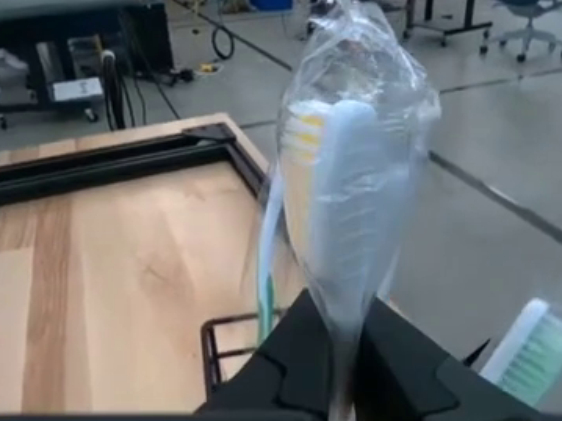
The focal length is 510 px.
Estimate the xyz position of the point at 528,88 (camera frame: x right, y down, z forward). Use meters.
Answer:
(1.677, -0.826, 3.419)

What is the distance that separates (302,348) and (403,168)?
0.035 metres

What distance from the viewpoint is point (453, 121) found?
9.835 feet

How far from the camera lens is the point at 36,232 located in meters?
0.519

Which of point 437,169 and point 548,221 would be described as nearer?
point 548,221

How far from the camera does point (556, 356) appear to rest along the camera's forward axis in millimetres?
123

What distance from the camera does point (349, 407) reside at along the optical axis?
0.090 meters

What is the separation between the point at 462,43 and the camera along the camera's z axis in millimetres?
4589

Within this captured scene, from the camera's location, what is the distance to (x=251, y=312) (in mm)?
395

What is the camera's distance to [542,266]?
1772 millimetres

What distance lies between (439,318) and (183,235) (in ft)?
4.159

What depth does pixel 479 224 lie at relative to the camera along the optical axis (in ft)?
6.666

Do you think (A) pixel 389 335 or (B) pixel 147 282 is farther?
(B) pixel 147 282

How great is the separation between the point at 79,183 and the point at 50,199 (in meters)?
0.036

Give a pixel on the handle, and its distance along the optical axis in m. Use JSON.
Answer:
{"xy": [340, 309], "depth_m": 0.089}

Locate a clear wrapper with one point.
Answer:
(345, 176)

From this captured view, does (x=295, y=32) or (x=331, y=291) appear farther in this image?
(x=295, y=32)

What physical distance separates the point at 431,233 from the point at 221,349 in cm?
174.9

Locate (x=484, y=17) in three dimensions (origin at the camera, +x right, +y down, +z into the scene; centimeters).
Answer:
(191.8, -181.1, 477.4)
